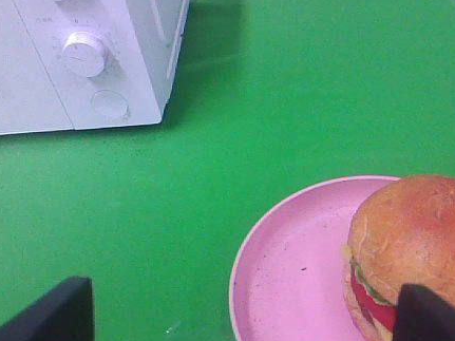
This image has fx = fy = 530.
how far to the pink plate at 295,306 from the fingertips
Answer in centimeters. Digits only. -> 28.0
If the hand keeps moving straight where it points, how far until the fingertips are level with the burger at 437,241, in centimeters? Digits only. -> 16.2
Relative to the hand, does the burger at 437,241 fall on the left or right? -> right
